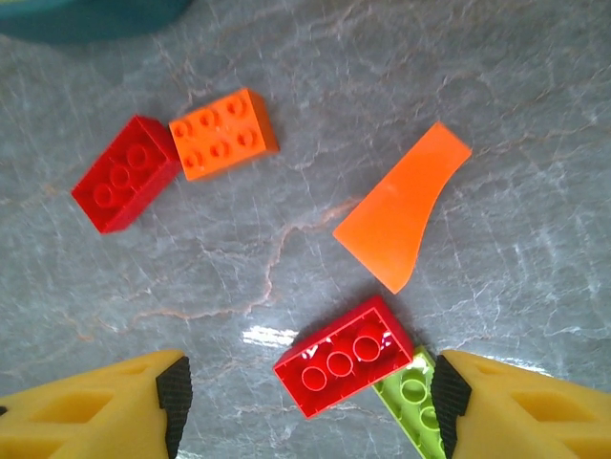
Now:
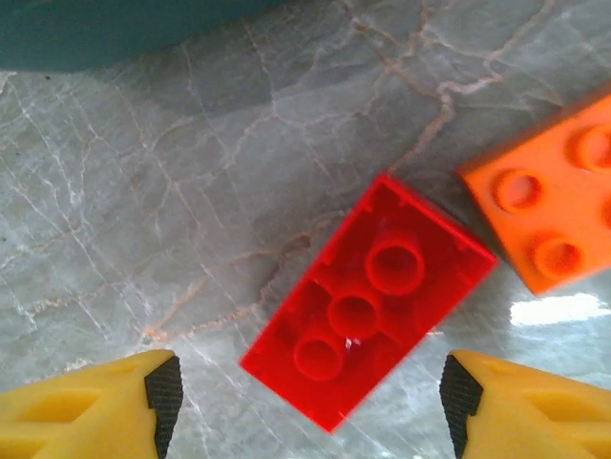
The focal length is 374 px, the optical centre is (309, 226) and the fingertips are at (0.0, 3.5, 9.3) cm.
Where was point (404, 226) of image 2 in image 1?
[142, 140]
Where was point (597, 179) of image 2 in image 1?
[210, 134]
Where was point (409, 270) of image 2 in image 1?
[142, 159]
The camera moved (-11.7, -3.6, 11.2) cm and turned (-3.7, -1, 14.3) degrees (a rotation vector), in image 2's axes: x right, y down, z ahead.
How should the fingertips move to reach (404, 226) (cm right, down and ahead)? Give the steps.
In image 1: (142, 140)
Lens distortion: small
Corrected for the turn = (142, 140) rotated by (3.7, 1, -14.3) degrees = (128, 159)
Parallax in x = 128 - 404 = -276 px
Pixels from centre = 128 - 309 = -181 px
Depth = (focal length * move right - pixels from centre * move ahead) / parallax = (374 * (-11.7) - (-181) * 11.2) / (-276) = (-4375.8 - (-2027.2)) / (-276) = -2348.6 / (-276) = 8.5 cm
Right of the camera = (x - centre x) * depth / focal length = (404 - 309) * 8.5 / 374 = 2.2 cm
Down from the camera = (y - centre y) * depth / focal length = (226 - 226) * 8.5 / 374 = 0.0 cm
Offset = (right, down, depth) - fingertips = (2.2, 0.0, 8.5) - (0.0, 3.5, 9.3) = (2.2, -3.5, -0.8) cm
Between the fingers? no
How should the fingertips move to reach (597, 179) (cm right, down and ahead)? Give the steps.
In image 1: (210, 134)
Lens distortion: small
Corrected for the turn = (210, 134) rotated by (3.7, 1, -14.3) degrees = (193, 136)
Parallax in x = 193 - 597 = -404 px
Pixels from centre = 193 - 309 = -116 px
Depth = (focal length * move right - pixels from centre * move ahead) / parallax = (374 * (-11.7) - (-116) * 11.2) / (-404) = (-4375.8 - (-1299.2)) / (-404) = -3076.6 / (-404) = 7.6 cm
Right of the camera = (x - centre x) * depth / focal length = (597 - 309) * 7.6 / 374 = 5.9 cm
Down from the camera = (y - centre y) * depth / focal length = (179 - 226) * 7.6 / 374 = -1.0 cm
Offset = (right, down, depth) - fingertips = (5.9, -1.0, 7.6) - (0.0, 3.5, 9.3) = (5.9, -4.5, -1.7) cm
Between the fingers? no
